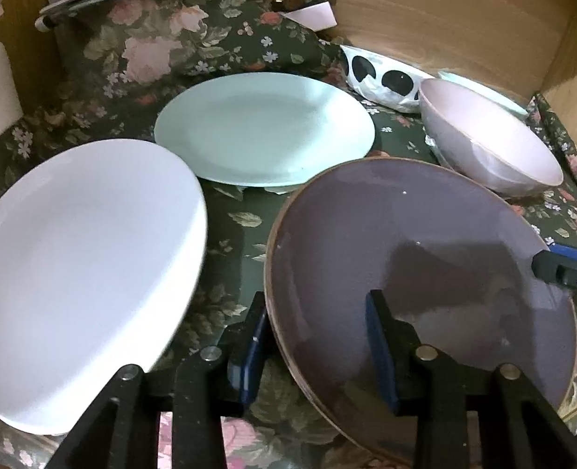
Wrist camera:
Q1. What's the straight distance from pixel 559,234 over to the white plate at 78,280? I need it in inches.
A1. 14.6

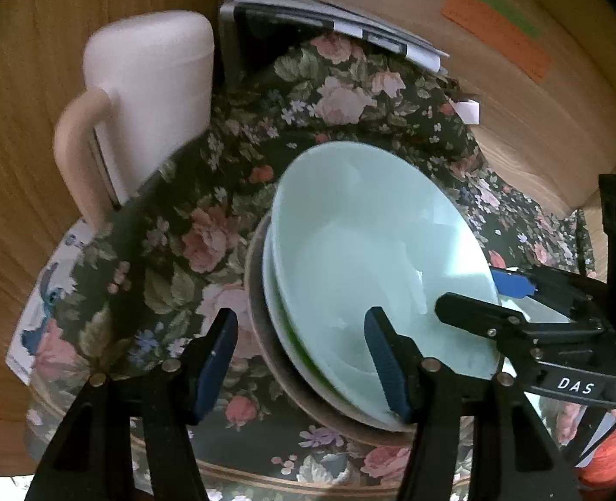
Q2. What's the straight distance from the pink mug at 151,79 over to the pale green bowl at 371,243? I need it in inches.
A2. 6.1

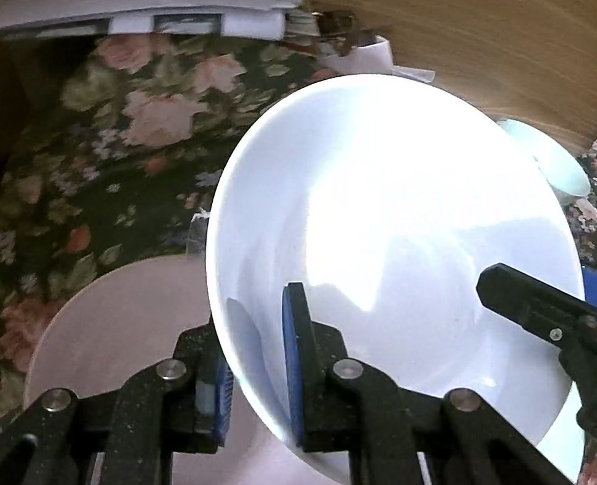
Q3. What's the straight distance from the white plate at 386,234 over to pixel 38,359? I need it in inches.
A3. 6.5

